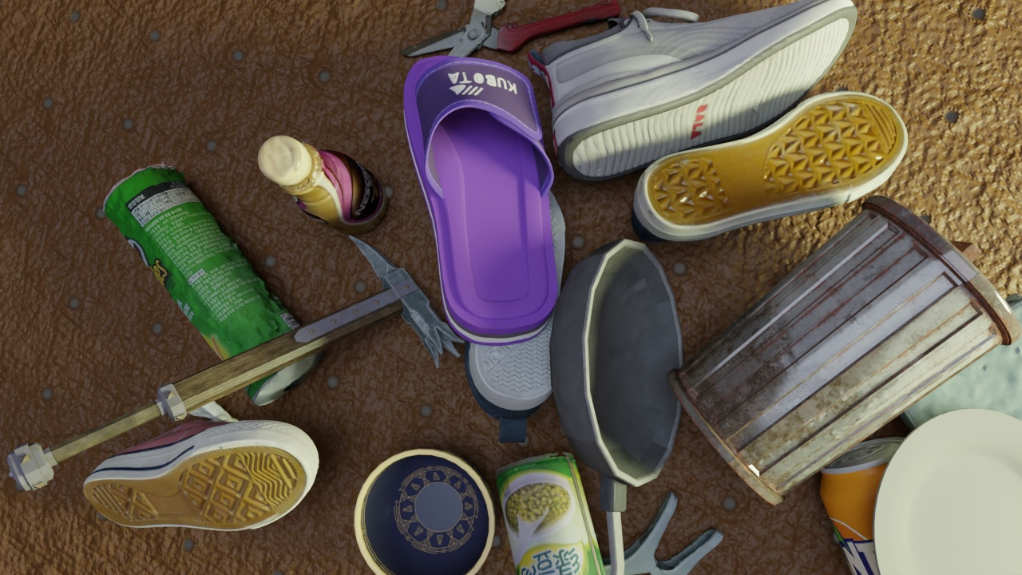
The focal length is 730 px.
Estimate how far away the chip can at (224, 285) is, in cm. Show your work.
Edge pixels: (130, 174), (296, 385)
Real size across the line of sight ≈ 23.2 cm
Apparent size = √((296 − 130)² + (385 − 174)²) = 268 px
Depth = focal length × real size ÷ apparent size = 730 × 23.2 ÷ 268 = 63.2 cm
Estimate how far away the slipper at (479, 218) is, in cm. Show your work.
Edge pixels: (457, 58), (518, 342)
Real size across the line of sight ≈ 21.7 cm
Apparent size = √((518 − 457)² + (342 − 58)²) = 290 px
Depth = focal length × real size ÷ apparent size = 730 × 21.7 ÷ 290 = 54.6 cm
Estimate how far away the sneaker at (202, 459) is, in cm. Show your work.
Edge pixels: (87, 476), (313, 484)
Real size across the line of sight ≈ 19.0 cm
Apparent size = √((313 − 87)² + (484 − 476)²) = 226 px
Depth = focal length × real size ÷ apparent size = 730 × 19.0 ÷ 226 = 61.4 cm
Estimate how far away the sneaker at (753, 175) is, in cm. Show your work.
Edge pixels: (633, 200), (906, 130)
Real size across the line of sight ≈ 22.3 cm
Apparent size = √((906 − 633)² + (200 − 130)²) = 282 px
Depth = focal length × real size ÷ apparent size = 730 × 22.3 ÷ 282 = 57.7 cm
